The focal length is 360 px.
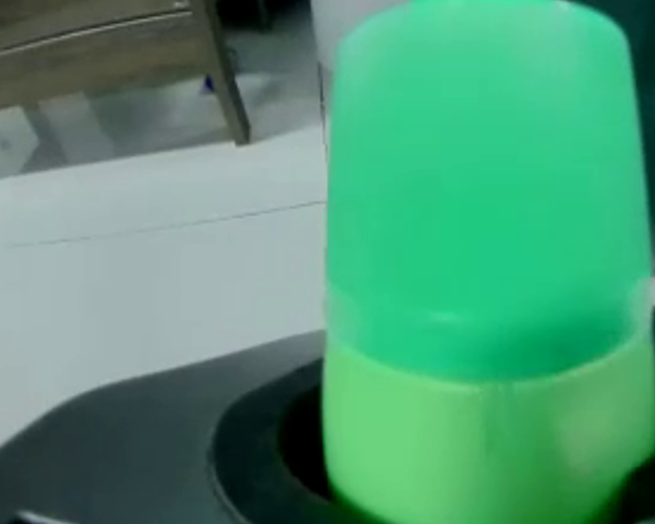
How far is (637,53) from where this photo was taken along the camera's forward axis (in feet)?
0.409

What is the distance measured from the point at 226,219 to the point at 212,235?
0.027 m

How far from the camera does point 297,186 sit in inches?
18.64

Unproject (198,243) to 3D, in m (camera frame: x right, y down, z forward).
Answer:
(-0.150, -0.017, 0.455)

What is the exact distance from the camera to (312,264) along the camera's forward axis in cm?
41.1

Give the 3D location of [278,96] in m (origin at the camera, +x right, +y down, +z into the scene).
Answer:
(-0.096, -0.267, 0.590)

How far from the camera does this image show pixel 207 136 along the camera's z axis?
1.832ft

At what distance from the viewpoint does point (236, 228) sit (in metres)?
0.456

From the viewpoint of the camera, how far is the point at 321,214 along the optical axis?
17.45 inches

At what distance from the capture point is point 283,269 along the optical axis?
16.37 inches

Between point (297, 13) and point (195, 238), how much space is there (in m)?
0.649

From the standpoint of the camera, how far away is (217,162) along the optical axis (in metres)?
0.524

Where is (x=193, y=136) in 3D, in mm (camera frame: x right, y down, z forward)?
(-214, -176, 563)

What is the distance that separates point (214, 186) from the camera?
1.638 feet
